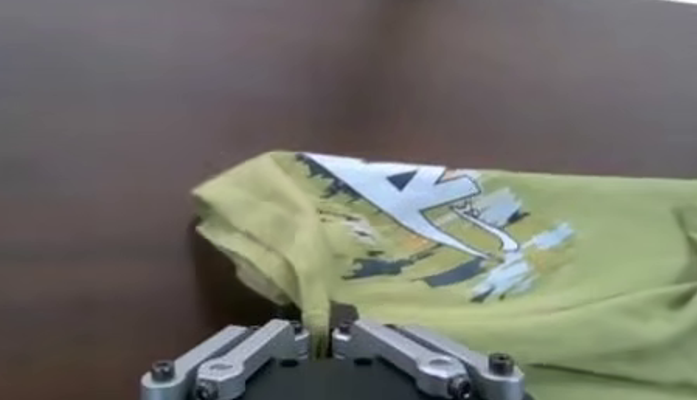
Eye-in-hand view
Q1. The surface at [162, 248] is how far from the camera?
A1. That's 270 millimeters.

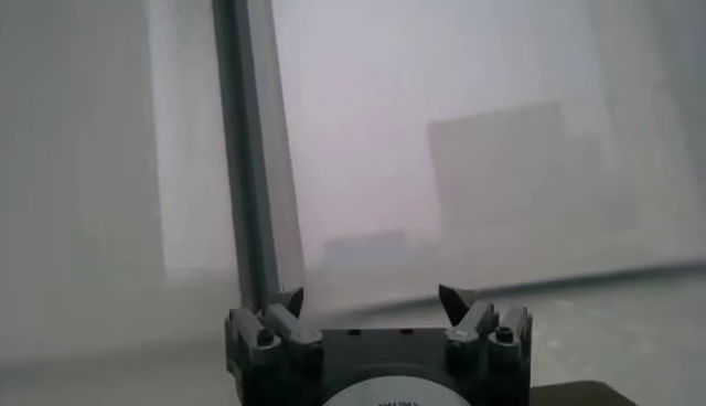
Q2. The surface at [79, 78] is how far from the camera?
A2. That's 956 millimeters.

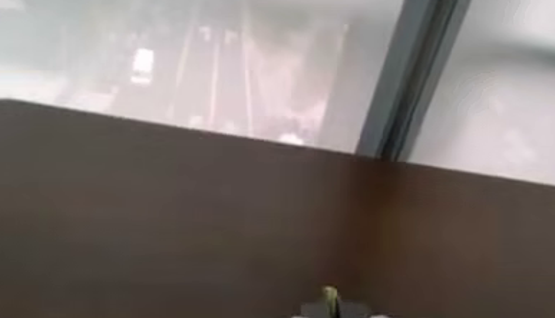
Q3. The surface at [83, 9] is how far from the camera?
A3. That's 703 millimeters.

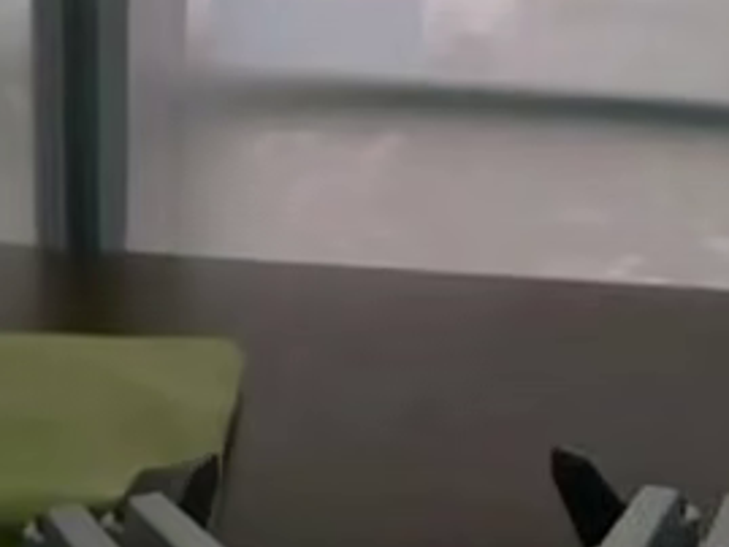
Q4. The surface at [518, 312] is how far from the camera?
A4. That's 668 millimeters.

